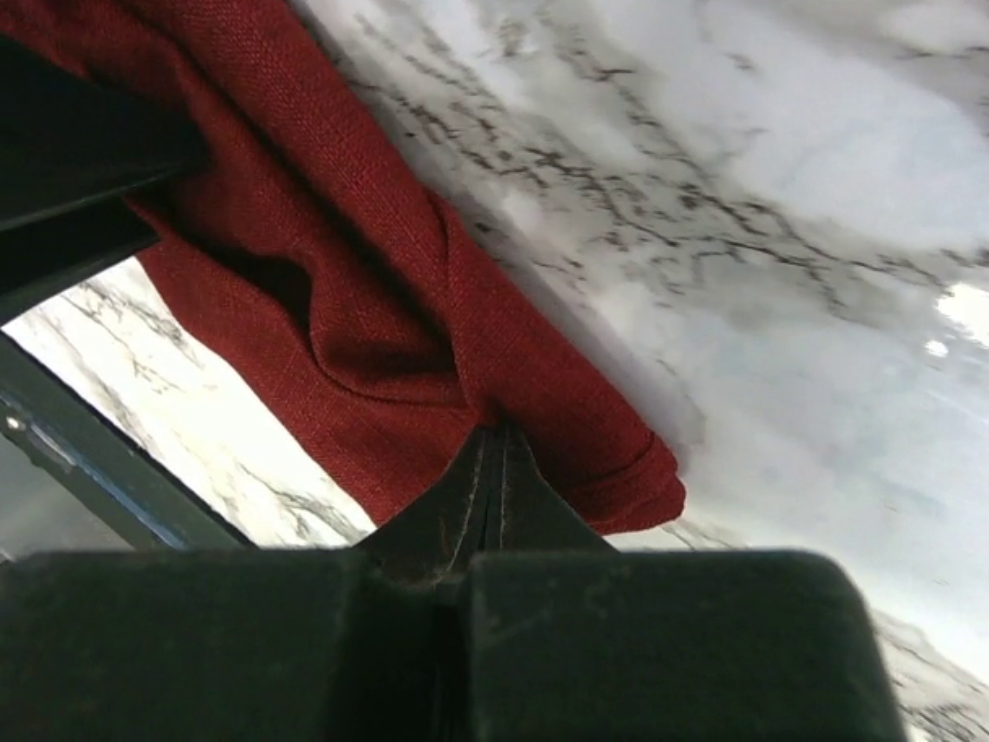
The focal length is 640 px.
Work out how far the cloth at x=309, y=258 is from the camera's viewpoint. [cm]

14 cm.

Would lining up on the cloth at x=309, y=258 mean heading right? Write 1 for yes and 0 for no.

0

